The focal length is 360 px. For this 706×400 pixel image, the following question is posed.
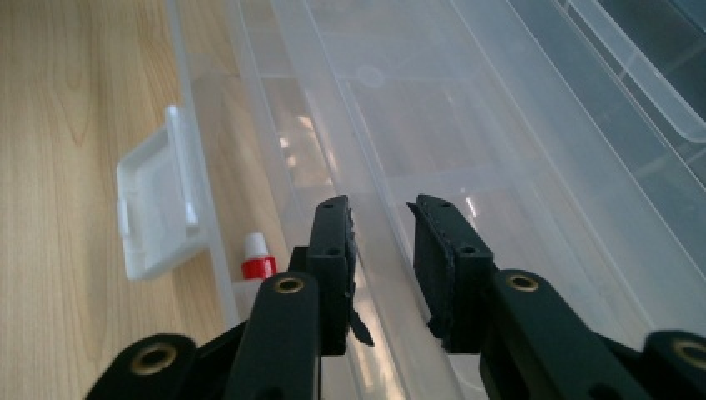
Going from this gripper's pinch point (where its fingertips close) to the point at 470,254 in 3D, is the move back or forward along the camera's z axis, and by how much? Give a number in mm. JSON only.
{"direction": "back", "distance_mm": 37}

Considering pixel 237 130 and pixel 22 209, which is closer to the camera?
pixel 22 209

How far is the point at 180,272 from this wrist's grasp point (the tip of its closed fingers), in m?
0.167

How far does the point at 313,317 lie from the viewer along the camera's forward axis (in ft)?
0.201

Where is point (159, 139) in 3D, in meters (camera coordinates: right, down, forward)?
(-0.097, -0.030, 0.181)

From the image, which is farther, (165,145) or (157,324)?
(157,324)

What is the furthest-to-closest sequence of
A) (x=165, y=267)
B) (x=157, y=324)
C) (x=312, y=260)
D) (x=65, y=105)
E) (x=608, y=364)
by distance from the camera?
(x=65, y=105) > (x=157, y=324) > (x=165, y=267) > (x=312, y=260) > (x=608, y=364)

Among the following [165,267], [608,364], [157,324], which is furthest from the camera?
[157,324]

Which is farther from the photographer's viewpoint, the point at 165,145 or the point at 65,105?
the point at 65,105

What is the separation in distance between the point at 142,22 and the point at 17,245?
0.211 meters

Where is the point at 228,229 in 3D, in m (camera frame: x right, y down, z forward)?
(-0.086, 0.020, 0.251)

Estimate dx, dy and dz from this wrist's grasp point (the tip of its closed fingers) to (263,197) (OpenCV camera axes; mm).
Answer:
(-75, -8, 159)

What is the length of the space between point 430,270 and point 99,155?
0.250 m

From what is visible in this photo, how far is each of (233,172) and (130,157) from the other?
0.089 meters

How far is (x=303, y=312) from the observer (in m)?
0.063

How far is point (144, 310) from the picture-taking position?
20.9 centimetres

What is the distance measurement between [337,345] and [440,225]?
36 millimetres

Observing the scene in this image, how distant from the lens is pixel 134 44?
29.8 centimetres

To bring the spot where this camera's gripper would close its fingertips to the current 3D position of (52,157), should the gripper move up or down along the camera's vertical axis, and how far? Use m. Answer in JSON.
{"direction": "up", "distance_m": 0.034}

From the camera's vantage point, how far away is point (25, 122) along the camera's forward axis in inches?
9.33

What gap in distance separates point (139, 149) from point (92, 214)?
7.4cm

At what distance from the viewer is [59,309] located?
19.5 centimetres

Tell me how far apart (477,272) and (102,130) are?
276 mm

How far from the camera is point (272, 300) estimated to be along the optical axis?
0.215 ft

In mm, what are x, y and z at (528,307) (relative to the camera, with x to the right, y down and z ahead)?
(31, 19, 63)

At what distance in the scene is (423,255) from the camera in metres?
0.094

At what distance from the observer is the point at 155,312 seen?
0.692 ft
